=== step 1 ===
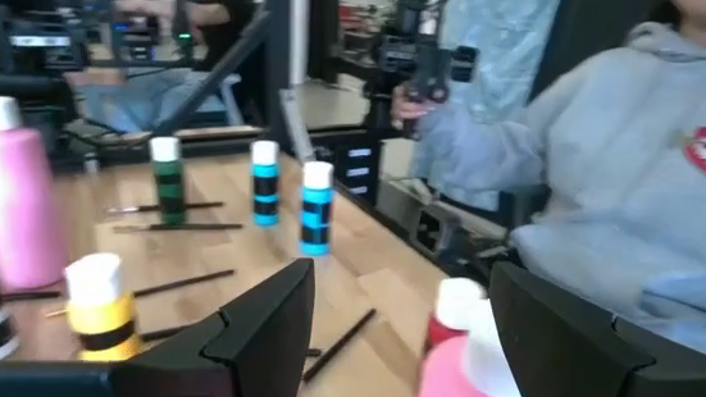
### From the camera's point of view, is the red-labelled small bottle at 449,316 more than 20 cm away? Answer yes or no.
yes

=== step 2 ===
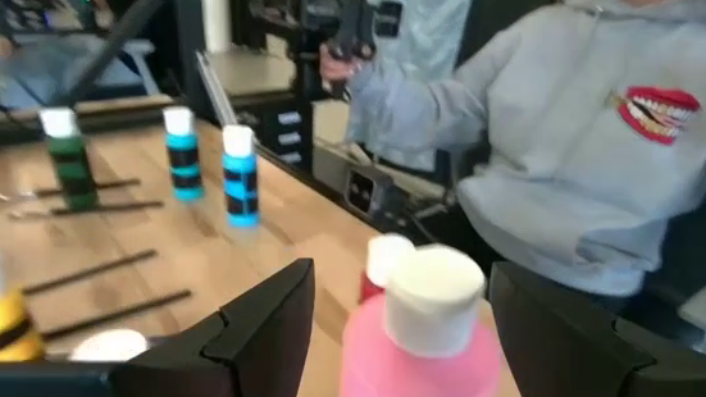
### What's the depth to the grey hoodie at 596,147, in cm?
58 cm or so.

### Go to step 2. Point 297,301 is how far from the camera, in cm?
9 cm or so.

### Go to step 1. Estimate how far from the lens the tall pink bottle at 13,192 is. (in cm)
It's roughly 34 cm from the lens.

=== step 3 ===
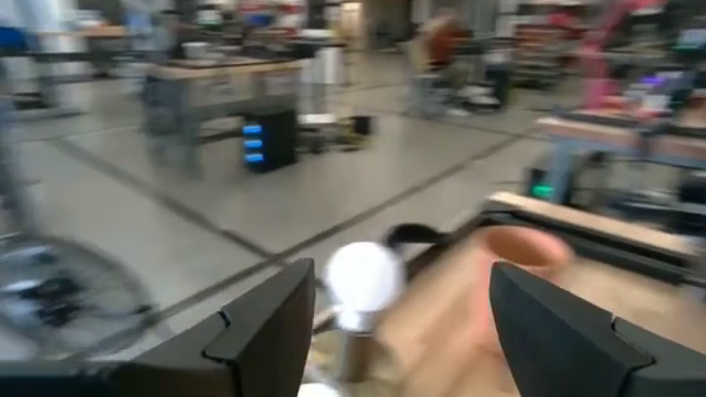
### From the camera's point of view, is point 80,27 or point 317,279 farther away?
Probably point 80,27.

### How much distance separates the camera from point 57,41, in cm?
469 cm or so.

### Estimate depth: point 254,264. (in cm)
219 cm or so.

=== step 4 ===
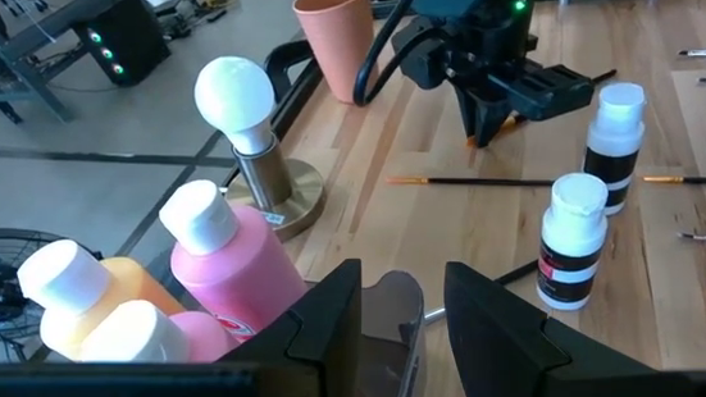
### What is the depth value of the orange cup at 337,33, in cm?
About 45 cm from the camera.

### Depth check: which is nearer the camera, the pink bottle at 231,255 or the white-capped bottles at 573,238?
Pretty sure it's the pink bottle.

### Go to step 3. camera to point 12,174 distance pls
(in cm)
I'd say 234 cm.

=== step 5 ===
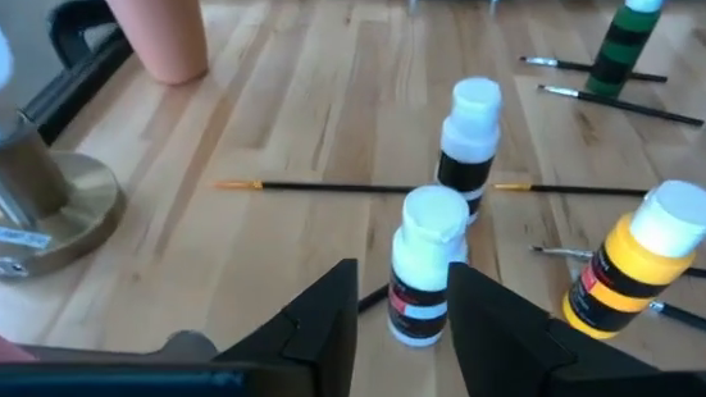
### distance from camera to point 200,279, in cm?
Looks like 26 cm.

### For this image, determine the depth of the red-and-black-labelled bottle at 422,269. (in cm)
Approximately 17 cm.

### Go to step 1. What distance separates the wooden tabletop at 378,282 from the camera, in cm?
Its depth is about 42 cm.

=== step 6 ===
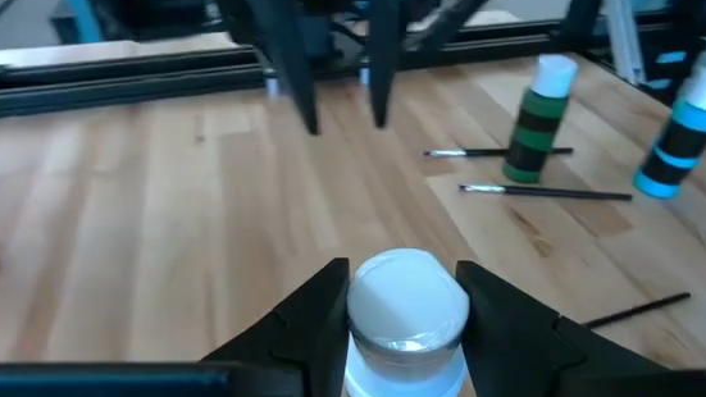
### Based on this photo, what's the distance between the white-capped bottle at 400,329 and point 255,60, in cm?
approx 47 cm

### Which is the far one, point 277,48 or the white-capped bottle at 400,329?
That's point 277,48.

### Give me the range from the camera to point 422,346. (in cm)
8 cm.

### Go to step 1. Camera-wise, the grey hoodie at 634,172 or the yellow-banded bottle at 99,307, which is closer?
Should be the yellow-banded bottle.

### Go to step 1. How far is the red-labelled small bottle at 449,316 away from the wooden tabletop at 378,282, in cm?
That's roughly 18 cm.

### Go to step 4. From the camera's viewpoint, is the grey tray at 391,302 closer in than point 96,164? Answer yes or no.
yes

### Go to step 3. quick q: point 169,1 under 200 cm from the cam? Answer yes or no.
no

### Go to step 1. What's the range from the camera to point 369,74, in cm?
Roughly 89 cm.

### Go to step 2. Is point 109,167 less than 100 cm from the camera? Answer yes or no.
yes

